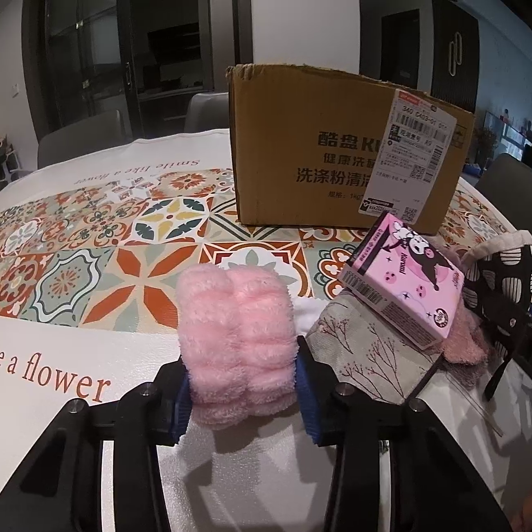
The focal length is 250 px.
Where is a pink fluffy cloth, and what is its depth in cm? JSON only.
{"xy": [235, 322], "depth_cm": 10.0}
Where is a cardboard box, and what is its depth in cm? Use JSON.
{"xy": [306, 128], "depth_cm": 16.3}
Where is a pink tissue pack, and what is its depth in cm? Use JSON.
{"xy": [395, 270], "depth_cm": 11.5}
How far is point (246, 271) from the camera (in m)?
0.116
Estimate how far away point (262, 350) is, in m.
0.098
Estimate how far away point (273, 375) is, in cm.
9.7
